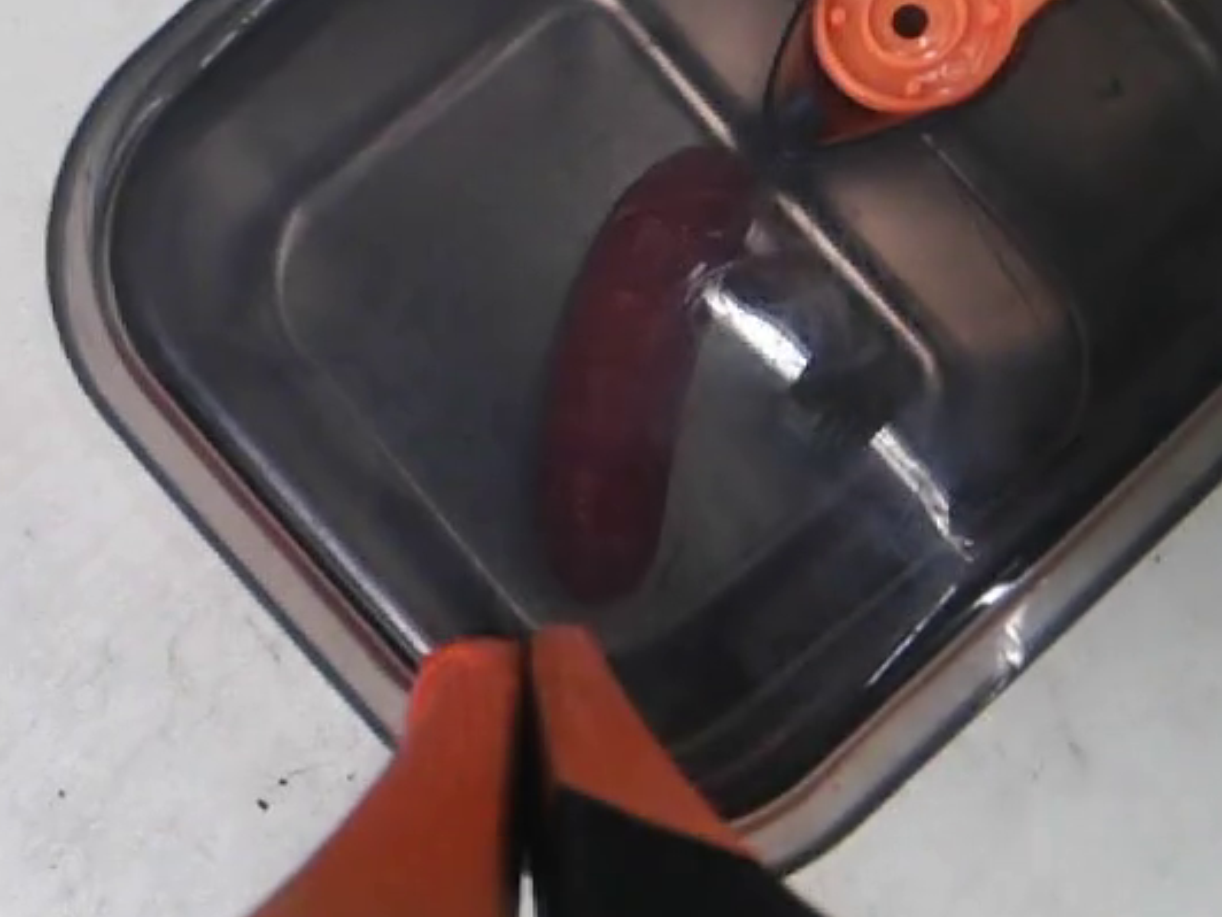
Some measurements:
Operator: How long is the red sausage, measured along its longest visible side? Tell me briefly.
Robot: Roughly 0.091m.
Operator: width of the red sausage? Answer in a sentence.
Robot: My estimate is 0.027m.
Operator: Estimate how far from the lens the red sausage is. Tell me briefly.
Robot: Depth: 0.216m.
